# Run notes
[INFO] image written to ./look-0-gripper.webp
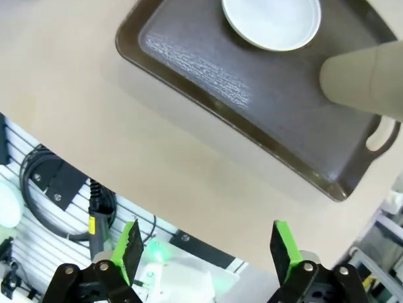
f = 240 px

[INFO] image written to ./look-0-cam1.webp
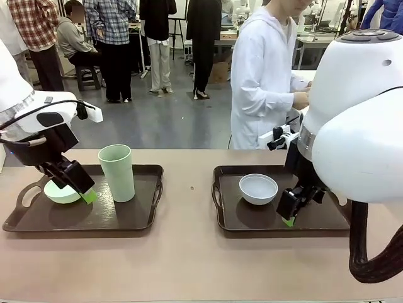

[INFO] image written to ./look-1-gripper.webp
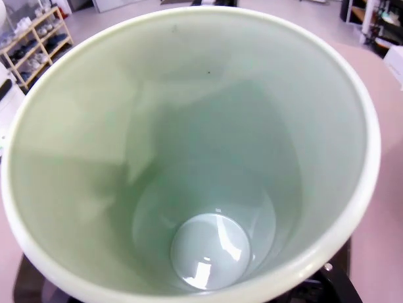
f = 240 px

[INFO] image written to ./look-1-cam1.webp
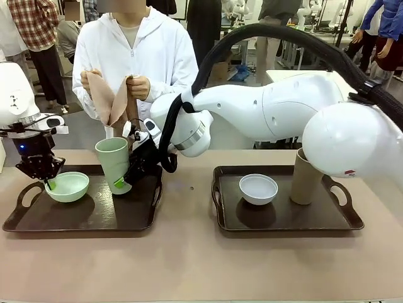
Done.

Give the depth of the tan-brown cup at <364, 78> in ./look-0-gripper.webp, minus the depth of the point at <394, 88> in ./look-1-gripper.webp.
-3.2 inches

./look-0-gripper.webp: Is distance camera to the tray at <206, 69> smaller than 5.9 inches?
no

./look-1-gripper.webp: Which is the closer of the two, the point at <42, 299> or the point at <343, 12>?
the point at <42, 299>

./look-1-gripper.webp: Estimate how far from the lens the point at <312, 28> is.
81.4 inches

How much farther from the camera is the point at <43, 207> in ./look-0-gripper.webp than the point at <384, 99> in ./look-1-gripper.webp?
7.5 inches

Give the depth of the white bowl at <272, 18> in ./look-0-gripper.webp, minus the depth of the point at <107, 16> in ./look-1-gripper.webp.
-111.4 inches

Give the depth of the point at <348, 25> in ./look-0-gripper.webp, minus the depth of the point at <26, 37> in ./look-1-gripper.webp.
-69.3 inches

